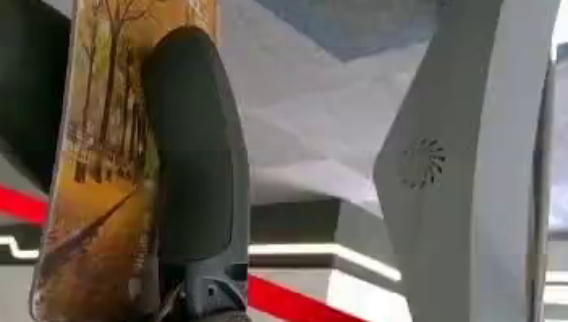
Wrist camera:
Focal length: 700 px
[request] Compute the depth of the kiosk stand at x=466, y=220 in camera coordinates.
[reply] 1.18 m
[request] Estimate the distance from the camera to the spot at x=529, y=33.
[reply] 1.37 m
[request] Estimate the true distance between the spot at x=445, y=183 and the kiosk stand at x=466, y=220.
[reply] 0.08 m
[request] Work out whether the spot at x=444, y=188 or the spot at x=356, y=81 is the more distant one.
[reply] the spot at x=356, y=81
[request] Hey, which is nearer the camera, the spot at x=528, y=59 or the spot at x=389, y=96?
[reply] the spot at x=528, y=59
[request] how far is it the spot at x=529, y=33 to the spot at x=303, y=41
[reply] 0.79 m
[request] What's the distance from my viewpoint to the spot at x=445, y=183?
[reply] 1.23 m
